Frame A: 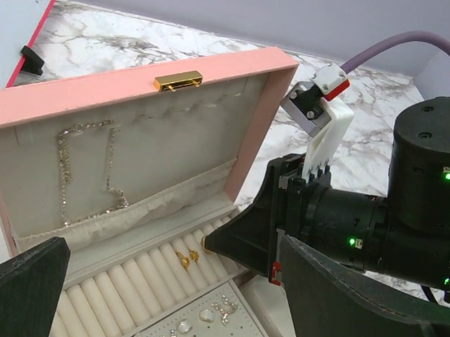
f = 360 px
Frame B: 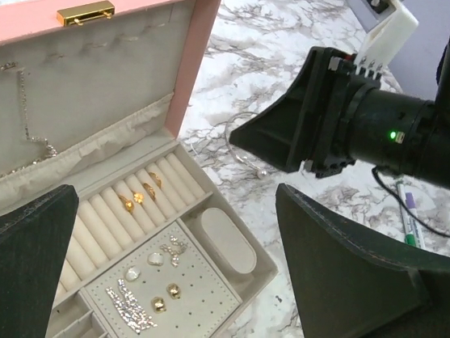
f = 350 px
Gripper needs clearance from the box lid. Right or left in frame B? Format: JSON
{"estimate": "right"}

